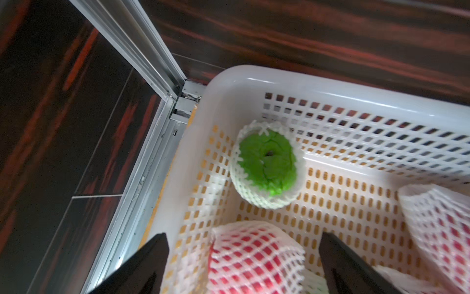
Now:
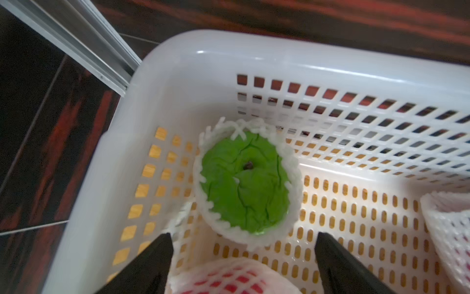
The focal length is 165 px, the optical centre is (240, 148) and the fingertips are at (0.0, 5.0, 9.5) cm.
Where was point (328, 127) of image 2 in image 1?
[327, 130]
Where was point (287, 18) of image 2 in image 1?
[299, 55]
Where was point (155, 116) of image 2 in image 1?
[214, 117]
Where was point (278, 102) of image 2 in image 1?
[292, 111]
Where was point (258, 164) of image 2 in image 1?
[276, 153]
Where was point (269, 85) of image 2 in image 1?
[286, 100]
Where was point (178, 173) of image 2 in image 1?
[220, 157]
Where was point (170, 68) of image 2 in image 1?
[225, 88]
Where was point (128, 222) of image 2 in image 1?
[196, 182]
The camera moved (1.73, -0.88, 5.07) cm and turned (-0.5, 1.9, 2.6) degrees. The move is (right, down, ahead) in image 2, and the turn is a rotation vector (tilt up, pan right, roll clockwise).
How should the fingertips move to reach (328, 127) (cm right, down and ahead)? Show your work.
In image 1: (327, 130)
Lens distortion: small
Without the rotation = (327, 130) rotated by (0.5, -1.9, -2.6) degrees = (319, 125)
Shift in x = 319 - 328 = -9 px, too small to triangulate
Depth by eye ~ 11.9 cm
Right of the camera = (x - centre x) * depth / focal length = (328 - 240) * 11.9 / 165 = 6.3 cm
Down from the camera = (y - centre y) * depth / focal length = (127 - 148) * 11.9 / 165 = -1.5 cm
From the fingertips = (right, down, depth) - fingertips = (6.3, -1.5, 11.9) - (0.0, 5.0, 9.5) = (6.3, -6.5, 2.4) cm
Between the fingers? no
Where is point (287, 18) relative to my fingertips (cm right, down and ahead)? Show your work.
In image 1: (299, 55)
Lens distortion: small
Without the rotation = (299, 55) rotated by (0.5, -1.9, -2.6) degrees = (289, 52)
Shift in y = 52 - 18 = 34 px
Pixels from centre = 52 - 148 = -96 px
Depth = (focal length * move down - pixels from centre * move ahead) / shift = (165 * (-0.88) - (-96) * 5.07) / 34 = (-145.2 - (-486.72)) / 34 = 341.52 / 34 = 10.0 cm
Right of the camera ~ 2.8 cm
Down from the camera ~ -7.4 cm
From the fingertips = (right, down, depth) - fingertips = (2.8, -7.4, 10.0) - (0.0, 5.0, 9.5) = (2.8, -12.4, 0.5) cm
Between the fingers? no
